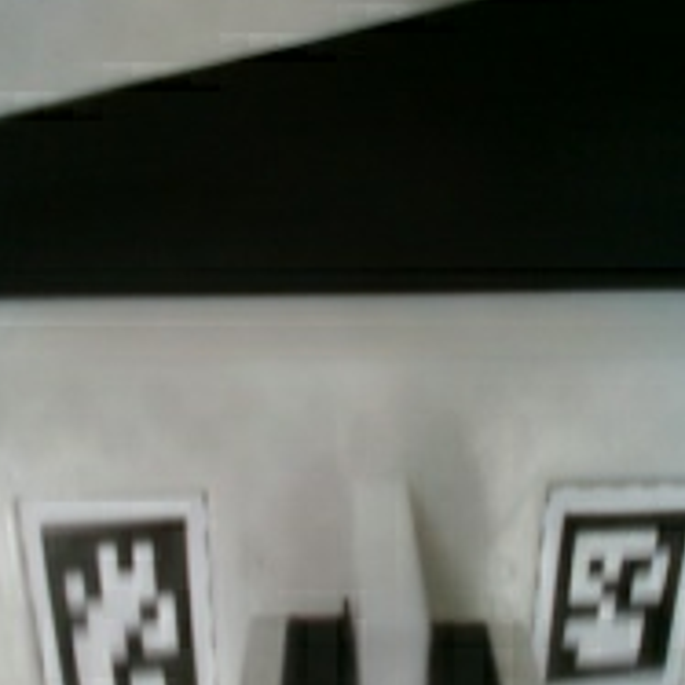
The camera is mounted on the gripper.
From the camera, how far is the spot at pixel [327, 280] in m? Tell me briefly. 0.081 m.
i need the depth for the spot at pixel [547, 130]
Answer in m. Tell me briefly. It's 0.083 m away.
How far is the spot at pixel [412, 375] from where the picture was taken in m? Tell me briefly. 0.071 m from the camera.
